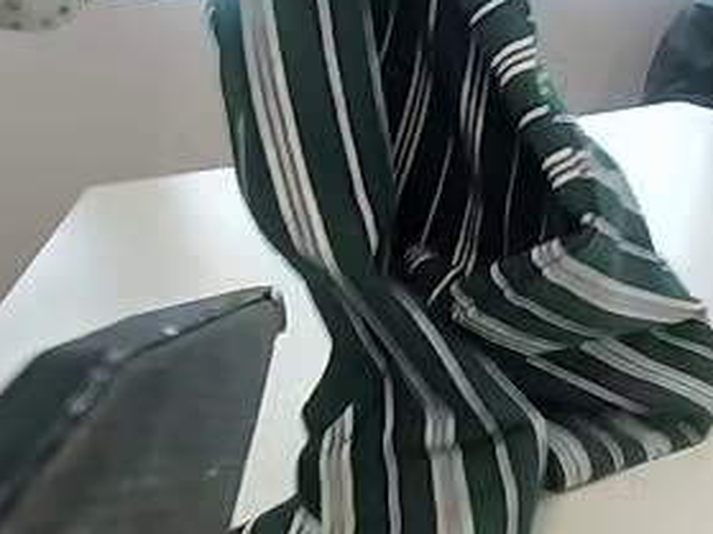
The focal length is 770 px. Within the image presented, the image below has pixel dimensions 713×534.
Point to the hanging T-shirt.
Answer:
(402, 231)

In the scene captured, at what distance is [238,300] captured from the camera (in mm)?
98

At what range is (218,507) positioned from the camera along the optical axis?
88mm

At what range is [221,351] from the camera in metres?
0.090

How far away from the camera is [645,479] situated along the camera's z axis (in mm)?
279

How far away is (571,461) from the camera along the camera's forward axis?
0.285 meters
